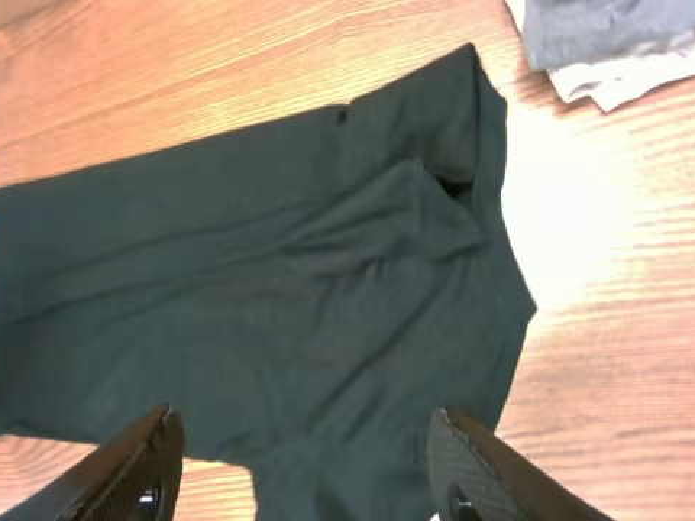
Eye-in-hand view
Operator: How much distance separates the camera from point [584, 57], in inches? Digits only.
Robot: 13.1
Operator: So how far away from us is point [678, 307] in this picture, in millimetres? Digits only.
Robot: 360
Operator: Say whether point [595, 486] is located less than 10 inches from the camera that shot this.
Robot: no
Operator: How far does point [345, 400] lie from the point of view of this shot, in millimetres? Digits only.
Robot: 422
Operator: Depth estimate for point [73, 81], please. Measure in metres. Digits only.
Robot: 0.547
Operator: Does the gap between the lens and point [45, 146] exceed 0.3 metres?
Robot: yes
